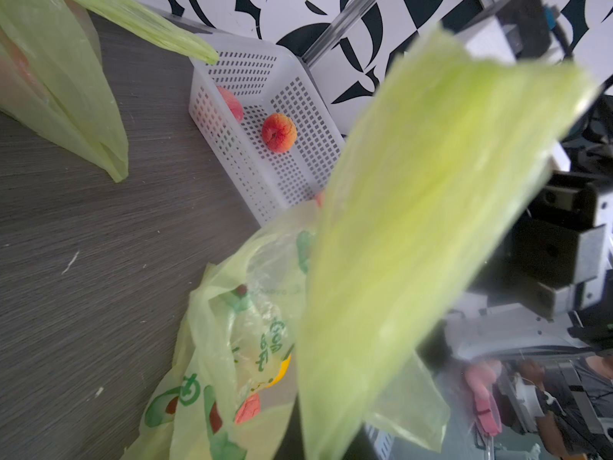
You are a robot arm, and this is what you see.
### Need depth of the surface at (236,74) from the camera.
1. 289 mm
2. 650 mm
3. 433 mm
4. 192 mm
3

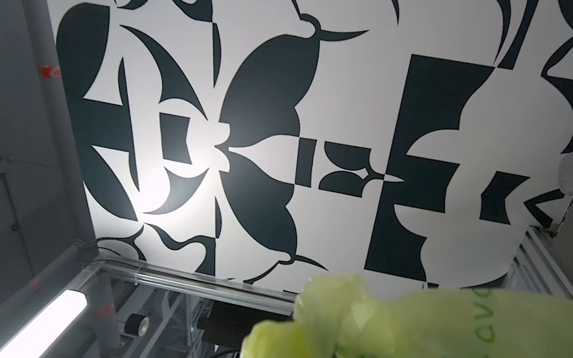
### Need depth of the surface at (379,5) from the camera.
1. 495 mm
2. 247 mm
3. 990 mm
1

